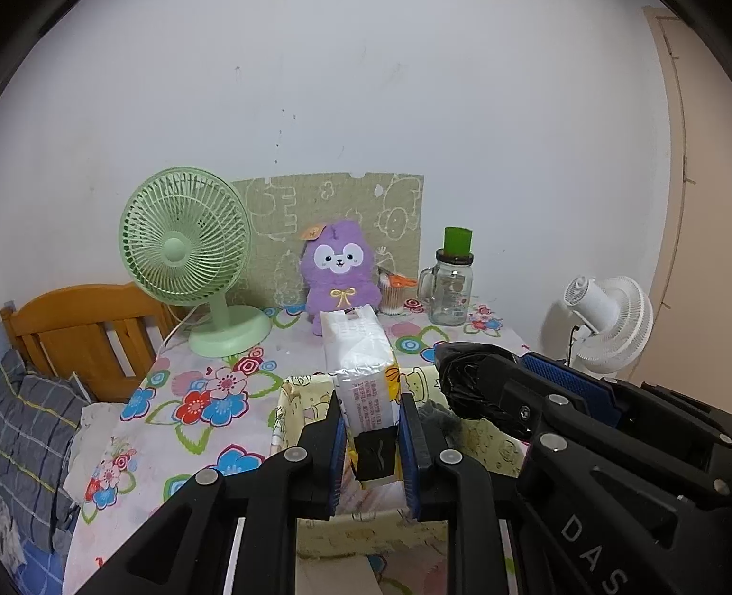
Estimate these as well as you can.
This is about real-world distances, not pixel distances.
Euclidean distance point <195, 387> to point <208, 133>: 48.7 centimeters.
point <504, 131> distance to camera: 54.3 centimeters.
viewer distance to point <185, 377>: 39.9 centimeters.
closest to lens, point <400, 169> or point <195, 387>: Point <195, 387>.
distance between point <504, 131> and point <151, 322>: 96.6 centimeters.
